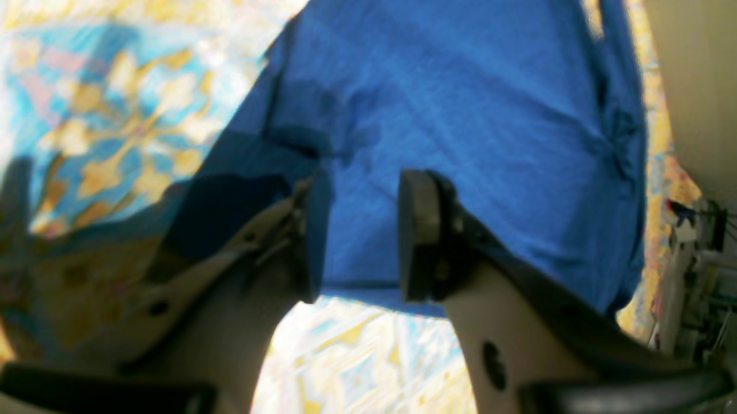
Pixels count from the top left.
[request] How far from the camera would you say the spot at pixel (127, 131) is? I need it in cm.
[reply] Roughly 13 centimetres.
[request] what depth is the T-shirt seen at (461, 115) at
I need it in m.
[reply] Approximately 0.26 metres.
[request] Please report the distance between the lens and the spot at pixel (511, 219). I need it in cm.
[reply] 32 centimetres, roughly.
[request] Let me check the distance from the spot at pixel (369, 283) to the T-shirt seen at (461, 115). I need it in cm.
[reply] About 16 centimetres, straight-line.
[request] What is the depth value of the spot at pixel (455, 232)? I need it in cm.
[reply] Maybe 9 centimetres.
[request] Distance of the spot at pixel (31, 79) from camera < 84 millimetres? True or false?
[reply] False
